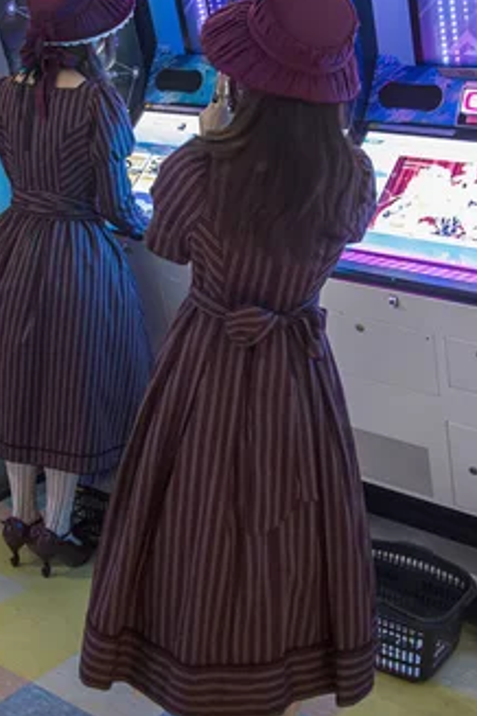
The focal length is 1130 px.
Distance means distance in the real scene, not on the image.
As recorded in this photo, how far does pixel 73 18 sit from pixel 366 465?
5.06 ft

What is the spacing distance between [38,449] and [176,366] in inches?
47.7

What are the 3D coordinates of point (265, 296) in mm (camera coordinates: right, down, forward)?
(53, -121, 2211)

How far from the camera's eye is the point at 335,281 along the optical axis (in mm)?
3094

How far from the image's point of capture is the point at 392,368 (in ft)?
10.2

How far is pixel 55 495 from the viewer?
3511 millimetres

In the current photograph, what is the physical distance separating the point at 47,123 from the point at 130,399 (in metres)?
0.88

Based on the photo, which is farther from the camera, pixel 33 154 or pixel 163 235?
pixel 33 154

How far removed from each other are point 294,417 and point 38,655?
49.6 inches

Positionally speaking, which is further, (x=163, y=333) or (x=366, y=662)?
(x=163, y=333)

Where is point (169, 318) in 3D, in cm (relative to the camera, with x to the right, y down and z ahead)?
(-23, -13, 372)

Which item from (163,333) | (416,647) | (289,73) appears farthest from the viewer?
(163,333)

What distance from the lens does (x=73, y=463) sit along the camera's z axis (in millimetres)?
3365

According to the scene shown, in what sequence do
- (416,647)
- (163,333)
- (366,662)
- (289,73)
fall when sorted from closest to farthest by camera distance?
(289,73)
(366,662)
(416,647)
(163,333)

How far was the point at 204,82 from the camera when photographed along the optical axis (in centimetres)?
374

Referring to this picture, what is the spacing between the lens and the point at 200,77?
374cm

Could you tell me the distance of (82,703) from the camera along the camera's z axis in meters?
2.87

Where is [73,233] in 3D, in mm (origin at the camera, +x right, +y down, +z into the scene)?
(-491, -371, 3311)

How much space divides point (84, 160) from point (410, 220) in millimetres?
941

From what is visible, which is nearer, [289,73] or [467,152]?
[289,73]

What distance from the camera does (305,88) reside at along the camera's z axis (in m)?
2.03

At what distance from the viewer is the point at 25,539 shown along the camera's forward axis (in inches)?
138

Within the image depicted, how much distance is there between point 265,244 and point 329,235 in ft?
0.43
